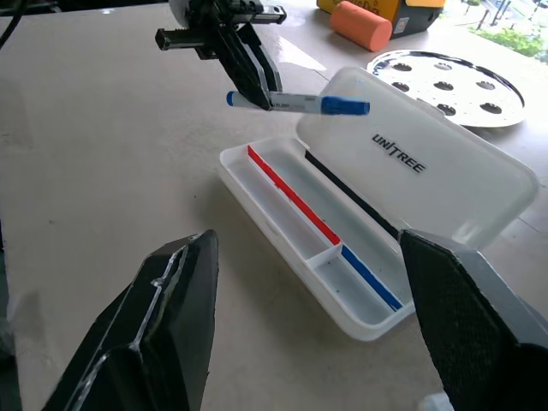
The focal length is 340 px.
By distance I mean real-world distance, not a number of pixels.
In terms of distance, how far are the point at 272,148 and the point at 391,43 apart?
374mm

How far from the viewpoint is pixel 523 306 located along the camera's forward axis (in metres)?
0.061

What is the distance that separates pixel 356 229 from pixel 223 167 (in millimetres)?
127

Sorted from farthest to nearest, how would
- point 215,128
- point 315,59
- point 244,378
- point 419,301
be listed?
point 315,59, point 215,128, point 244,378, point 419,301

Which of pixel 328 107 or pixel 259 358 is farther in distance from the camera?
pixel 328 107

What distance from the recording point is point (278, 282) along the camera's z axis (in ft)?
0.776

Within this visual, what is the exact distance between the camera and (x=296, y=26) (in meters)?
0.585

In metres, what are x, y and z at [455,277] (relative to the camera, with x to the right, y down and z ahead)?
(0.039, 0.015, 0.071)

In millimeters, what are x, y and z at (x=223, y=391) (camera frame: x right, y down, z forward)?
(-26, 105, 189)

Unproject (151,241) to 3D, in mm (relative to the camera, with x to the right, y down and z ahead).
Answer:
(-89, 28, 256)

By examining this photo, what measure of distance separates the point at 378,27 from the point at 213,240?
1.746 feet

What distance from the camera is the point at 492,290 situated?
0.064 metres

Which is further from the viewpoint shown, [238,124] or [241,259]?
[238,124]

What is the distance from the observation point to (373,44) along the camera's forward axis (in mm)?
528

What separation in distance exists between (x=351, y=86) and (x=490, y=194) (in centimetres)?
14.0

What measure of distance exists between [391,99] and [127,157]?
9.56 inches

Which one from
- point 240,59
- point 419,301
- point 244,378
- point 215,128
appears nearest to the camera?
point 419,301

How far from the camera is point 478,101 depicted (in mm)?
442

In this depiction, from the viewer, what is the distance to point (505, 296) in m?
0.063

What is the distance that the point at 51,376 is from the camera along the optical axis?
7.44 inches

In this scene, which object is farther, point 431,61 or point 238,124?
point 431,61

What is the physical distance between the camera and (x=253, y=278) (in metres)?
0.238

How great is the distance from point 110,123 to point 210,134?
0.108 meters
